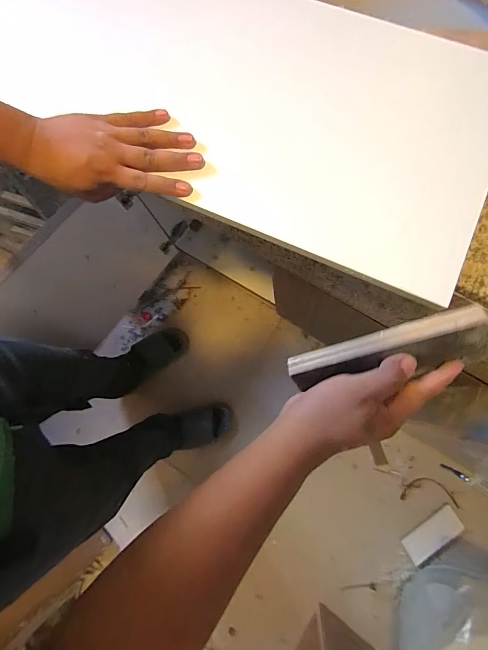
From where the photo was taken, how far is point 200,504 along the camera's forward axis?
291 millimetres

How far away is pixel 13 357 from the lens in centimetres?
60.4

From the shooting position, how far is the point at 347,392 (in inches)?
10.88

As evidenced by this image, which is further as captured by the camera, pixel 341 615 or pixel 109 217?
pixel 341 615

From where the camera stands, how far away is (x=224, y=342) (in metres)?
1.249

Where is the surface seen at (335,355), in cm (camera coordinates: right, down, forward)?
(8.6, 2.3, 30.7)

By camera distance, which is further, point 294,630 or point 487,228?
point 294,630

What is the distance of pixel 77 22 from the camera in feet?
1.734

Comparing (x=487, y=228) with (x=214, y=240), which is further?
(x=214, y=240)

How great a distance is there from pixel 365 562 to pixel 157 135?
4.114 ft

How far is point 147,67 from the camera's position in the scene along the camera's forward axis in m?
0.566

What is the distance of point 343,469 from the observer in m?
1.151

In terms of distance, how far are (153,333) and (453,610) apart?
108.0 centimetres

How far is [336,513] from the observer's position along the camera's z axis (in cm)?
115.2

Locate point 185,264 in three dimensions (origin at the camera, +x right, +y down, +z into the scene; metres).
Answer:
(-0.218, -0.252, 1.310)

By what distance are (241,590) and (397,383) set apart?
113.4 cm

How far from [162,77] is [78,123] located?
1.112 ft

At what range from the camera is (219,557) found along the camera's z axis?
26.7cm

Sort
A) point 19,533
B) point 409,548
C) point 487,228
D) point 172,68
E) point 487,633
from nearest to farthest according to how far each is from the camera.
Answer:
point 487,228, point 19,533, point 172,68, point 487,633, point 409,548

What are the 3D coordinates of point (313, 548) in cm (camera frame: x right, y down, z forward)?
(22.7, 66.2, 113.8)

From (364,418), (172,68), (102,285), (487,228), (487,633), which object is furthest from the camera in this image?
(102,285)

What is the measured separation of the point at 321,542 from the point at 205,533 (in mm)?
1036

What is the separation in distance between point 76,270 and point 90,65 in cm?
47.2
